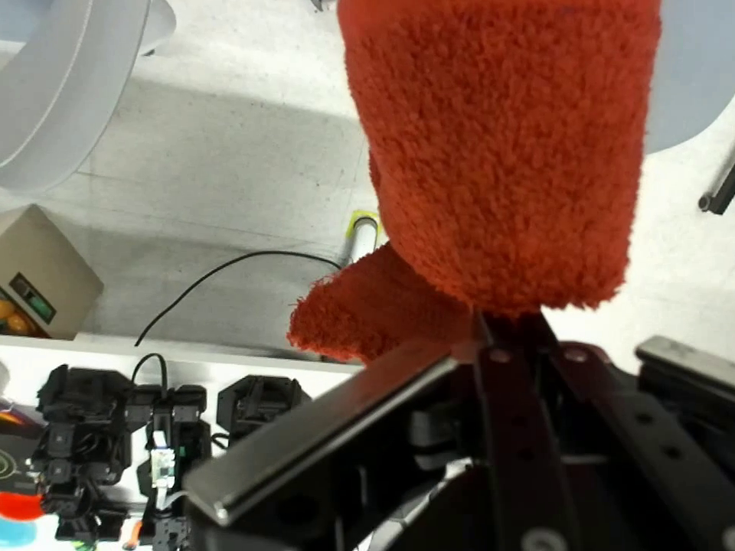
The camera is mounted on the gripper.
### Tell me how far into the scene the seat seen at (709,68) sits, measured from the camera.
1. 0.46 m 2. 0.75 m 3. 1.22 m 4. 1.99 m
2. 0.75 m

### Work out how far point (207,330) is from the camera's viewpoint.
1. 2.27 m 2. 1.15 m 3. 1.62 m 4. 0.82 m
3. 1.62 m

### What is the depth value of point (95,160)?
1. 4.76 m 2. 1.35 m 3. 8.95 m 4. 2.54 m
2. 1.35 m

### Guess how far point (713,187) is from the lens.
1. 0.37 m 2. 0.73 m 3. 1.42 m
3. 1.42 m

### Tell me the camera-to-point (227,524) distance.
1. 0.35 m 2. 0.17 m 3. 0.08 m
3. 0.08 m

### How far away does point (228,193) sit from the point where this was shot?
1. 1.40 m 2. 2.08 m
1. 1.40 m

